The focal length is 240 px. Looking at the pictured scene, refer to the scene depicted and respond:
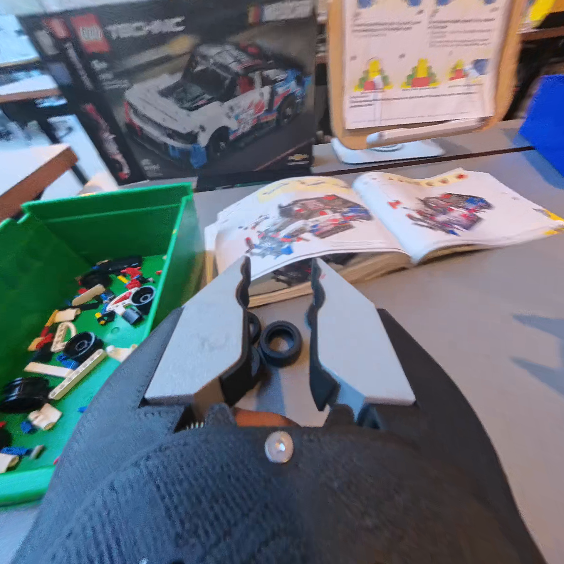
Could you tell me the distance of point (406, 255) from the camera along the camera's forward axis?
0.952 ft

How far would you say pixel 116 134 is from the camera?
472 millimetres

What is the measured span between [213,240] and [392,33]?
1.471 feet

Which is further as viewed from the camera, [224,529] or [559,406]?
[559,406]

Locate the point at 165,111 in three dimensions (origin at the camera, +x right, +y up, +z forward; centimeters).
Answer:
(-22.1, 32.4, 44.9)

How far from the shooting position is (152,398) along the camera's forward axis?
6.3 centimetres

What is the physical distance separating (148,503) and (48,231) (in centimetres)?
41.1

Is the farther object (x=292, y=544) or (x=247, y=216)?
(x=247, y=216)

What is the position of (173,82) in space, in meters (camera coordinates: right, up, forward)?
(-0.192, 0.353, 0.419)

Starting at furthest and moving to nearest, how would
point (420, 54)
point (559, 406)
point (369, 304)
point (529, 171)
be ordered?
1. point (529, 171)
2. point (420, 54)
3. point (559, 406)
4. point (369, 304)

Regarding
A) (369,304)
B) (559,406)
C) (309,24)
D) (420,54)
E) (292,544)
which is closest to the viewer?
(292,544)

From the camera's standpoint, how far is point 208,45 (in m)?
0.386

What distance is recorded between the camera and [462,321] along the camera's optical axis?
0.848ft

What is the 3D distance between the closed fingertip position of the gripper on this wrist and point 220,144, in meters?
0.457

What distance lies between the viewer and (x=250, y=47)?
38.8cm

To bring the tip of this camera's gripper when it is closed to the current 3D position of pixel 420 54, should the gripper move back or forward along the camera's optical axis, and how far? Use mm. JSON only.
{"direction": "forward", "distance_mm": 250}

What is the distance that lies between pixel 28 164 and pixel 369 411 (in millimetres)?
729

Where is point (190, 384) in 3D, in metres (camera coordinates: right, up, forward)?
(-0.025, -0.028, 0.066)

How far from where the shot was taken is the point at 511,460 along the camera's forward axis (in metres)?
0.180

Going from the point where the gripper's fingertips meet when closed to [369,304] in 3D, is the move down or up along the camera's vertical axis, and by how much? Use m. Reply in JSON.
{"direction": "down", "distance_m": 0.024}

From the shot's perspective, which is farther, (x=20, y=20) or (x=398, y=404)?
(x=20, y=20)

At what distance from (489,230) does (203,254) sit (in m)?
0.421

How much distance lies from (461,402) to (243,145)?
55.5 centimetres

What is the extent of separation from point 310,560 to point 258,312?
0.253 m

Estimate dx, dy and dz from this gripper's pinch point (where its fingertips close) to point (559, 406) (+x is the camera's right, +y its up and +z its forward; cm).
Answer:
(23.5, -12.0, 4.8)

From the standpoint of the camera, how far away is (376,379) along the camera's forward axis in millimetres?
67

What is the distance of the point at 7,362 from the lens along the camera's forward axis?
0.247 meters
